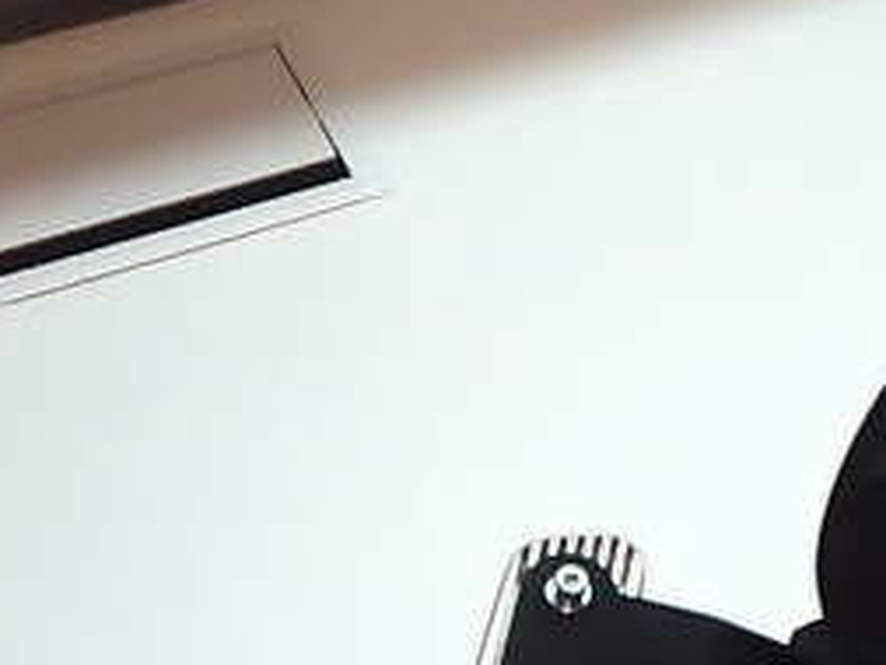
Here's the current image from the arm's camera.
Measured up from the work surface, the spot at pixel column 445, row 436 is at 0.0 inches.
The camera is 16.3 inches above the work surface.
